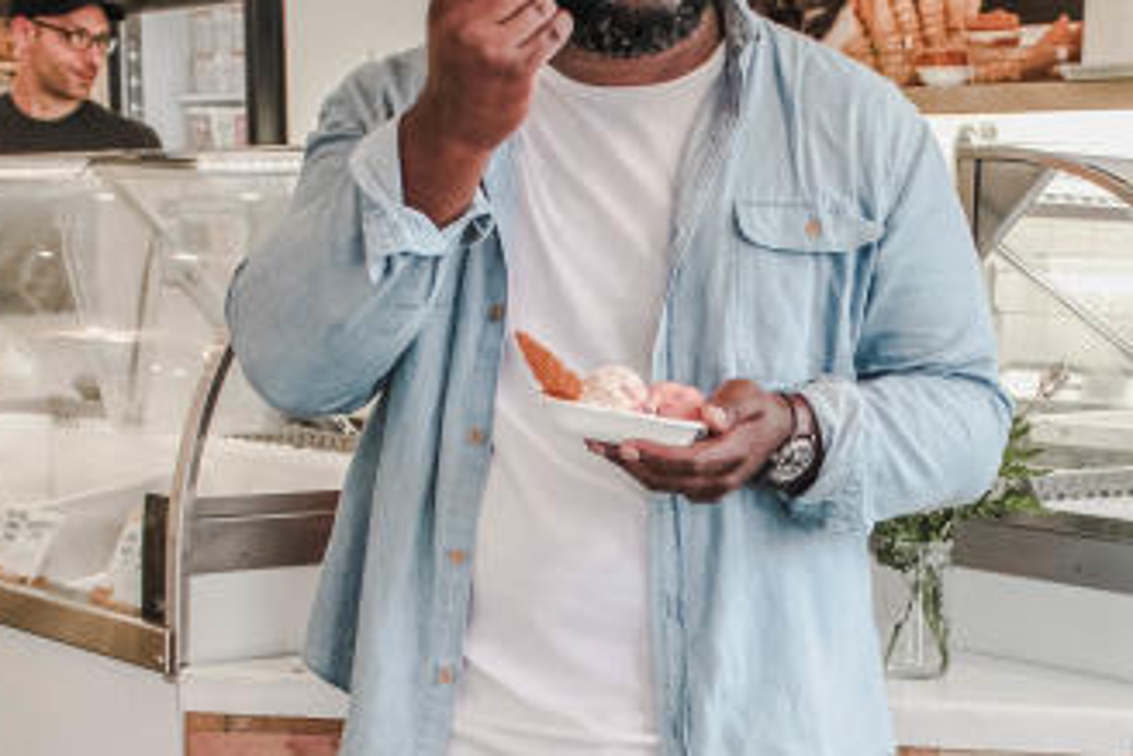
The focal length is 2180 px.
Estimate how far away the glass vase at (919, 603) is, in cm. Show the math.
Edges: (918, 546), (918, 681)
True size: about 15.7 cm
Size in pixels = 681 - 546 = 135 px
Depth = focal length * true size / size in pixels = 2180 * 15.7 / 135 = 253.5 cm
